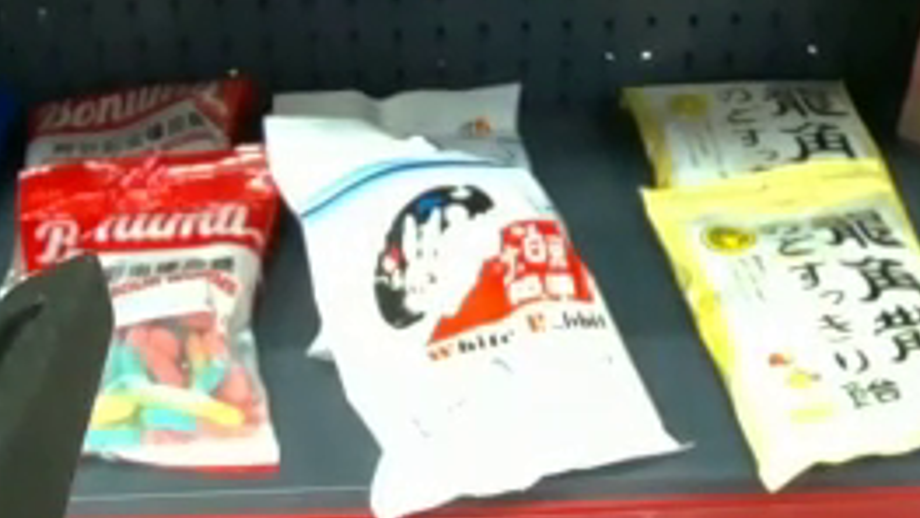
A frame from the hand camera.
How wide does the hand have to open to take the white candy bag at (494, 390), in mm? Number only.
Answer:
110
